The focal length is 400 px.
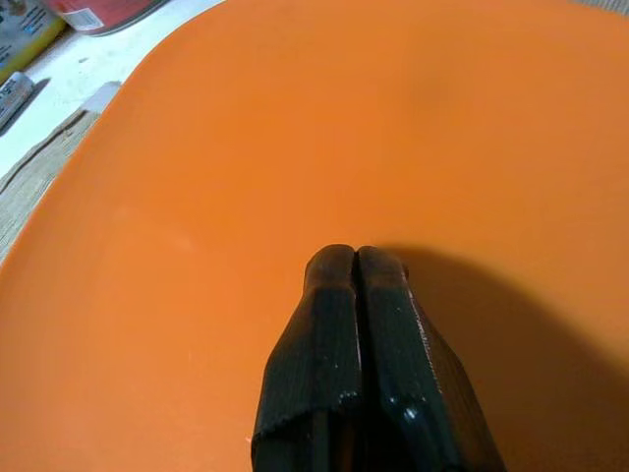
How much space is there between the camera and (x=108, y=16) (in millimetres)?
258

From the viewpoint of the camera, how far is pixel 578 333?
0.081 m

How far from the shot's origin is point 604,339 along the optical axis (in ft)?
0.260

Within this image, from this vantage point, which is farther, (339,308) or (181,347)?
(181,347)

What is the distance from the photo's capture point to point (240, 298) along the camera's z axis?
11.2 cm

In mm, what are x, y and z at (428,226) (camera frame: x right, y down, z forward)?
(29, -2, 104)

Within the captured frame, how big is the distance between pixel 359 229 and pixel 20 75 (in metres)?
0.278

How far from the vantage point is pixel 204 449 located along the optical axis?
0.095 m

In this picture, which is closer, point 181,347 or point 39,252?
point 181,347

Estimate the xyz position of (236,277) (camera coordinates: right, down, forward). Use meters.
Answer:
(-0.024, 0.013, 0.116)

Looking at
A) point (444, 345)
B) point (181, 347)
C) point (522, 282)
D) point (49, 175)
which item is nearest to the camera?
point (444, 345)

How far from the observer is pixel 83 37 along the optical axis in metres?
0.279

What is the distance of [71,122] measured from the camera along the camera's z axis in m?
0.219

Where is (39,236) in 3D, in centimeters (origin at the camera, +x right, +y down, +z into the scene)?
(-12.0, 0.1, 17.1)

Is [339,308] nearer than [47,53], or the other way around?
[339,308]

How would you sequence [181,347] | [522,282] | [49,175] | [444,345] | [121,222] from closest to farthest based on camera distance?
[444,345] → [522,282] → [181,347] → [121,222] → [49,175]

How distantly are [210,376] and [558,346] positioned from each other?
82 mm

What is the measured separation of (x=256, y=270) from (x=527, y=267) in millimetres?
70

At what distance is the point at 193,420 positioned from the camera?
0.100m

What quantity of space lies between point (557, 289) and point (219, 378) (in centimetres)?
8.4

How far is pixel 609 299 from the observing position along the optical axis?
8.2 centimetres

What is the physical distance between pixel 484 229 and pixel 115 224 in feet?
0.437

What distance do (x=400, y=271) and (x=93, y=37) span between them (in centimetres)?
29.4
